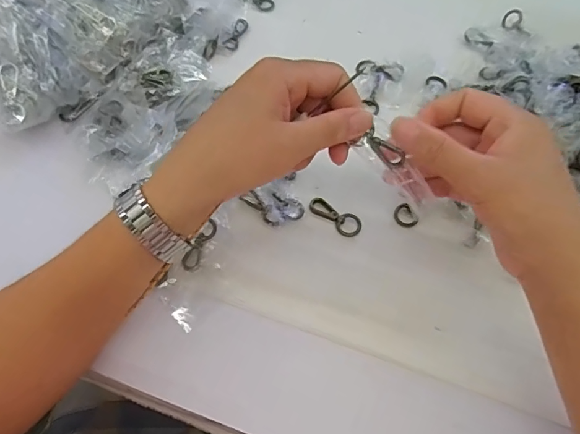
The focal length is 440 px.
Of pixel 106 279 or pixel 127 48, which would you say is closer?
pixel 106 279

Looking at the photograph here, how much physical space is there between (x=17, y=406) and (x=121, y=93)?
0.302 meters

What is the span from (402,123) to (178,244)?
173 mm

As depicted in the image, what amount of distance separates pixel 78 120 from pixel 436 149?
0.355 metres

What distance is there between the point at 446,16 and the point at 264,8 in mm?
220

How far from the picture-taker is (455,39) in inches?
20.12

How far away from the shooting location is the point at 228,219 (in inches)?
15.51

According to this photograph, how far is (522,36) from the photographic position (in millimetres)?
501

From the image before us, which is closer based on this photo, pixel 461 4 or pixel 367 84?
pixel 367 84

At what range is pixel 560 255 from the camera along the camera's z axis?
0.264m

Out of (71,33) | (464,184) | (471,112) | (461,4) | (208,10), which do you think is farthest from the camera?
(461,4)

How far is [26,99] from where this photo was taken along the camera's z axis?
398 millimetres

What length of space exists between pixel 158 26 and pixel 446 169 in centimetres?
34.9

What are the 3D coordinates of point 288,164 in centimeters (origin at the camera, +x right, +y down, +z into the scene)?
(-0.1, -3.6, 29.8)

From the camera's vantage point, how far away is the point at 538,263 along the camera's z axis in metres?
0.273

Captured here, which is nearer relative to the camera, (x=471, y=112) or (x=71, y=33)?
(x=471, y=112)

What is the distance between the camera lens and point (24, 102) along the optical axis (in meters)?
0.397

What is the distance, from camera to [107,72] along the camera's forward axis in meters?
0.456

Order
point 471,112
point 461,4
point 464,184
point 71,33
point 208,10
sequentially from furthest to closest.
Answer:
1. point 461,4
2. point 208,10
3. point 71,33
4. point 471,112
5. point 464,184

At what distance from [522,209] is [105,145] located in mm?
347

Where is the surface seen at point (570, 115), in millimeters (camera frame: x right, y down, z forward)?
(233, -85, 374)

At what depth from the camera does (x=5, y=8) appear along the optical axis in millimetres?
405

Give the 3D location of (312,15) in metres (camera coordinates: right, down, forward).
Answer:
(0.027, -0.246, 0.537)
